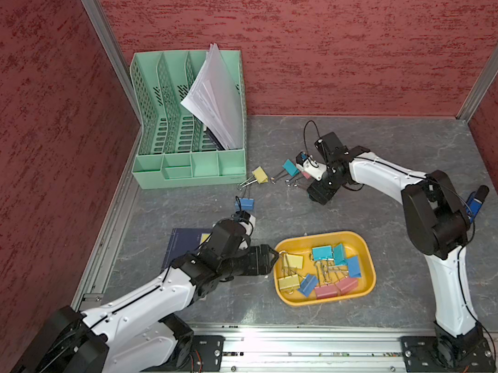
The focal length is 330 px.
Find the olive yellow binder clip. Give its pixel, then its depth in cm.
(292, 261), 86.7 cm
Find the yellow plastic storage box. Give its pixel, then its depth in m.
(323, 268), 0.878 m
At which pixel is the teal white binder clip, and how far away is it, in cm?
(319, 253), 89.1 cm
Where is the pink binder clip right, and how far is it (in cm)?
(347, 285), 83.1 cm
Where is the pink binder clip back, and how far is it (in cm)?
(329, 290), 84.5 cm
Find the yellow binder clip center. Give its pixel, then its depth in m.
(287, 282), 0.835 m
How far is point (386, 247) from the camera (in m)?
0.924
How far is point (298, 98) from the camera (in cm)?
120.9
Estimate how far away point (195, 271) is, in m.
0.621
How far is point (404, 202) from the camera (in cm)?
58.3
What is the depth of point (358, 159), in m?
0.744
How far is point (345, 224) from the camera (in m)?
0.968
